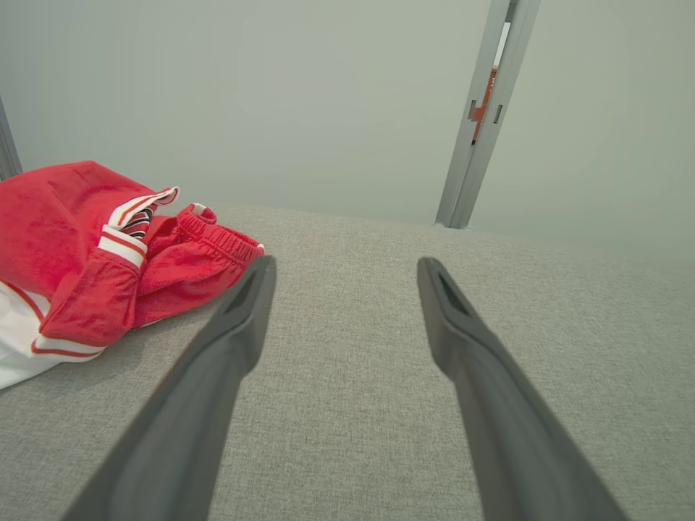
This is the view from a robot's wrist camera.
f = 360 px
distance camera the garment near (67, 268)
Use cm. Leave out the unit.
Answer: 22.3
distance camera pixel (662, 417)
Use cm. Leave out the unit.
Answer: 24.7
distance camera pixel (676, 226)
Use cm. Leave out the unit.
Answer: 77.8
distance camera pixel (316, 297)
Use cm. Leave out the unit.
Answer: 31.1
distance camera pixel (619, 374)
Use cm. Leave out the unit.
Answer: 27.4
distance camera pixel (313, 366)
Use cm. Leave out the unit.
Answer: 25.0
